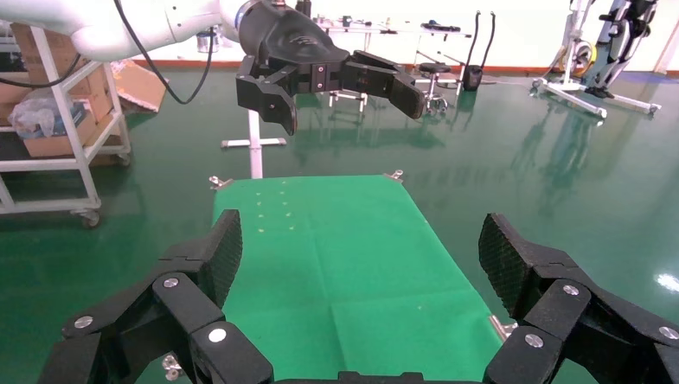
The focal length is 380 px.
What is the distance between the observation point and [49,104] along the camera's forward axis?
1582 mm

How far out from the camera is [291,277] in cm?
90.7

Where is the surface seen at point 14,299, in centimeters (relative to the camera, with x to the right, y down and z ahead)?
(-126.3, 41.9, 144.2)

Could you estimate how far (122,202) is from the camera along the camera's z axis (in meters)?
2.014

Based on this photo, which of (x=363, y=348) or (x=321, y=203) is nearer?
(x=363, y=348)

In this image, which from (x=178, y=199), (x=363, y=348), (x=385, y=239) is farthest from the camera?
(x=178, y=199)

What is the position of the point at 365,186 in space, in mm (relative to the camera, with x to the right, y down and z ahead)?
(87, -18, 1270)

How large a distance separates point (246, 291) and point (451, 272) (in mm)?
494

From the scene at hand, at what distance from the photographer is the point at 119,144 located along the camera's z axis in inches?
94.47

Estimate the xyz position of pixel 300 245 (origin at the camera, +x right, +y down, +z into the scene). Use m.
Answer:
(-0.104, 0.143, 1.010)

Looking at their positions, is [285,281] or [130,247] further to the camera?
[130,247]

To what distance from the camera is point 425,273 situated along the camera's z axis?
0.916m

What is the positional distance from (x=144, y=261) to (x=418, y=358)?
4.490 ft

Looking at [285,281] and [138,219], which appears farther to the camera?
[138,219]

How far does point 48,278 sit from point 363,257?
140.0 centimetres

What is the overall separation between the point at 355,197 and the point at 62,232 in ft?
4.972

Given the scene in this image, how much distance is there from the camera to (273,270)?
0.932m

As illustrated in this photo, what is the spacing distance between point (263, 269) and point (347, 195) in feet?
1.325

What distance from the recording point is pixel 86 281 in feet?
5.039

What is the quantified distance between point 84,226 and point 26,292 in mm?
437

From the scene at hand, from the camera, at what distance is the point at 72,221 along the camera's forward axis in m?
1.869

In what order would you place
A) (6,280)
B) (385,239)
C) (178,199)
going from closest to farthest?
(385,239)
(6,280)
(178,199)

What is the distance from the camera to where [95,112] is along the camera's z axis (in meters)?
1.927
